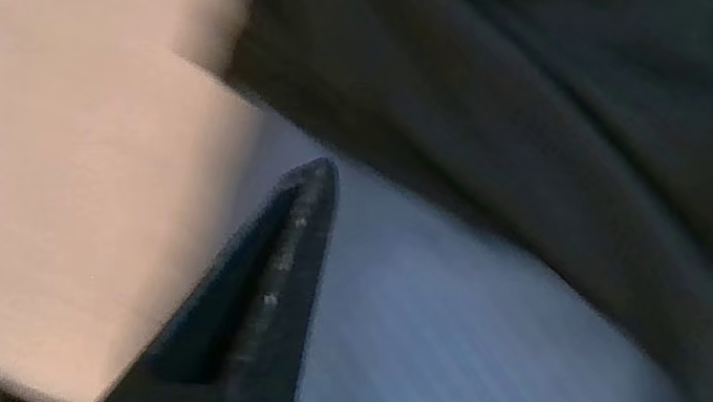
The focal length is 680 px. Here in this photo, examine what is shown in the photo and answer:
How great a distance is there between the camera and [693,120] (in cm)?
22.6

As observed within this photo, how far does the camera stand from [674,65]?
0.740 feet

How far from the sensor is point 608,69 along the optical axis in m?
0.224

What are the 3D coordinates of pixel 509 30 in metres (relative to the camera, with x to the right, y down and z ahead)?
(0.050, -0.055, 0.217)

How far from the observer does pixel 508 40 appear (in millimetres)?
215

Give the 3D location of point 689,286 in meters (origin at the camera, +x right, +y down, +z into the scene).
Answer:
(0.112, 0.029, 0.213)

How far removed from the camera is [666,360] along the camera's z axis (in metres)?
0.218

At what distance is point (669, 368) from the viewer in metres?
0.219

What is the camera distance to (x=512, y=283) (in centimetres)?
22.0

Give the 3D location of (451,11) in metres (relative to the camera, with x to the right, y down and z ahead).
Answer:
(0.030, -0.060, 0.214)

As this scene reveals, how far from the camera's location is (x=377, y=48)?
8.71 inches

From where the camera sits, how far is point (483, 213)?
214 mm
